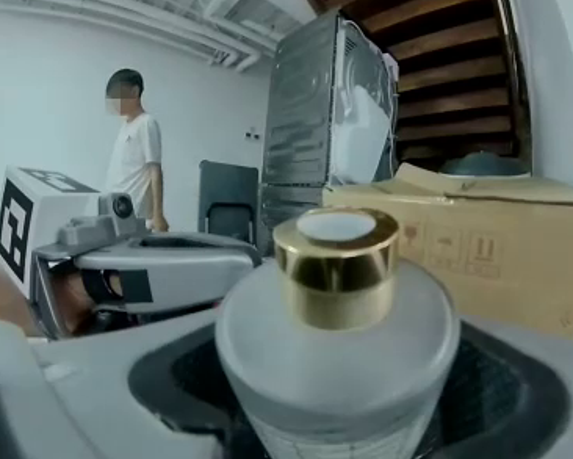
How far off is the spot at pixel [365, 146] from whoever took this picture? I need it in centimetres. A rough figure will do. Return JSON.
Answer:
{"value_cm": 96}
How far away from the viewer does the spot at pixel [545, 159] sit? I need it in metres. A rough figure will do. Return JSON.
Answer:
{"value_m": 0.79}
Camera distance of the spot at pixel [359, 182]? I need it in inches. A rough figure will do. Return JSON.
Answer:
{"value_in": 38}
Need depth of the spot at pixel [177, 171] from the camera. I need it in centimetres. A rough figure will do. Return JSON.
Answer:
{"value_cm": 234}
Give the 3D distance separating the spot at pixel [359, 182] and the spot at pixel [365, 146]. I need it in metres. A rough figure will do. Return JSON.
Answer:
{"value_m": 0.17}
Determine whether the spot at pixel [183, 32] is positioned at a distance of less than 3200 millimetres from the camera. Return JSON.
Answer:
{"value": true}
